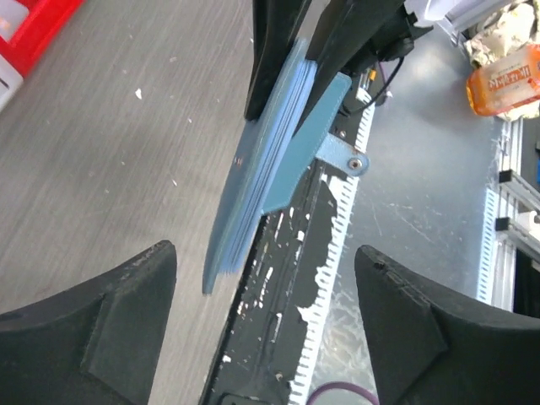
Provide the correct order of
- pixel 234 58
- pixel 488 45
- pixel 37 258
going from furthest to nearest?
pixel 488 45 > pixel 234 58 > pixel 37 258

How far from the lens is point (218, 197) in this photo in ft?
1.428

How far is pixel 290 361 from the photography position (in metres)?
0.445

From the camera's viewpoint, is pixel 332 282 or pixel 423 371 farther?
pixel 332 282

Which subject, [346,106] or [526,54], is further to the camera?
[526,54]

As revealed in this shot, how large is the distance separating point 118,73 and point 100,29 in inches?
2.01

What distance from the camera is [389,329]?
0.104 metres

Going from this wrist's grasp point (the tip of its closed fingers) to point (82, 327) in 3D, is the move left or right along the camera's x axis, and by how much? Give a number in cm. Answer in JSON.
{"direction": "left", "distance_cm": 3.7}

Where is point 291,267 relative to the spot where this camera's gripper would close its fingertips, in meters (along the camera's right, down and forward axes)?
(0.030, 0.066, 0.321)

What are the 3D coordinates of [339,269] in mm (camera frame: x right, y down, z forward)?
(98, 94, 511)

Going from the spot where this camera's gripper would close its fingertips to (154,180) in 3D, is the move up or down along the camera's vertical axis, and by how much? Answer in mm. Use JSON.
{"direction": "up", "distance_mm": 42}

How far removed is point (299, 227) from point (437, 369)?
41.3 centimetres

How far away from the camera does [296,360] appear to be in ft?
1.471

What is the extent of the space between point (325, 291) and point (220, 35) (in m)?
0.365

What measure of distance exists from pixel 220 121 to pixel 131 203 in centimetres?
15.1

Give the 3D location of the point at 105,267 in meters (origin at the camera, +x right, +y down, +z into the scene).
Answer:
(-0.163, 0.064, 0.358)

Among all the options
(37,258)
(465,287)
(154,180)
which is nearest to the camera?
(37,258)

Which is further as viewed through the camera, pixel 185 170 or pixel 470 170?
pixel 470 170

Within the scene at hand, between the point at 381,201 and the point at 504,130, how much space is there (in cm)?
47.8

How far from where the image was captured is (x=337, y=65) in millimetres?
139

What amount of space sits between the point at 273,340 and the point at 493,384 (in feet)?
1.334

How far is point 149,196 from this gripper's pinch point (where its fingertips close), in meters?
0.276

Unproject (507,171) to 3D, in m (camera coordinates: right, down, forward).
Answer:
(0.512, -0.066, 0.781)

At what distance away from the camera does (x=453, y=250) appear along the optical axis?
2.163 ft

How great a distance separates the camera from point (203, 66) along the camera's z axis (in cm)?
45.4

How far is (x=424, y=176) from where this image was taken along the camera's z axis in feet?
2.131

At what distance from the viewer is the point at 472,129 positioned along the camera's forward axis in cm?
76.2
